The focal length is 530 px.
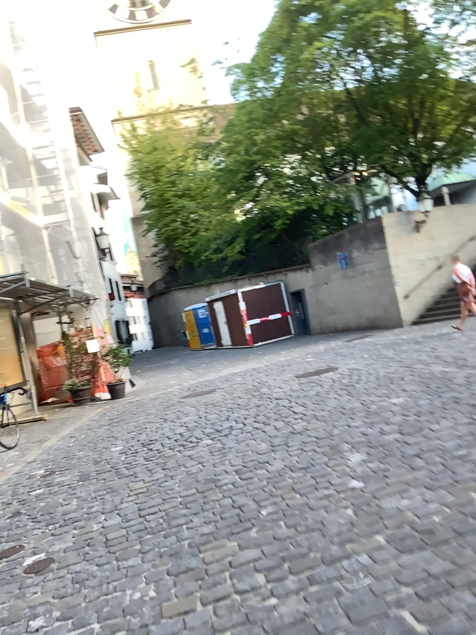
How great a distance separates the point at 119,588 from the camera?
2797 mm

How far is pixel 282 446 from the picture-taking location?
4742mm

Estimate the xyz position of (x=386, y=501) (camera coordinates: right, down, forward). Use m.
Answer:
(0.89, 1.13, 3.12)

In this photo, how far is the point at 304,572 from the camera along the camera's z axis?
2514 mm

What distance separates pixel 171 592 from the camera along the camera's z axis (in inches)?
104

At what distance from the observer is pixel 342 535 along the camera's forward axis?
2.80 metres

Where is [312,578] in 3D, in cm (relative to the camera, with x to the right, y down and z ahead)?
(35, 125, 245)

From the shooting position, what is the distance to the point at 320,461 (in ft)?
13.5

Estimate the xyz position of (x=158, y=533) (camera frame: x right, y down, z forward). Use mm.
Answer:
(-505, 1439, 3398)

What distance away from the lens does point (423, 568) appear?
234 centimetres

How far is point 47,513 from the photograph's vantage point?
4.27 meters

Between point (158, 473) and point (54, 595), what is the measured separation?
185 centimetres

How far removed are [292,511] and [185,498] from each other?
0.98 m

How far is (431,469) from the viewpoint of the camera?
11.4ft
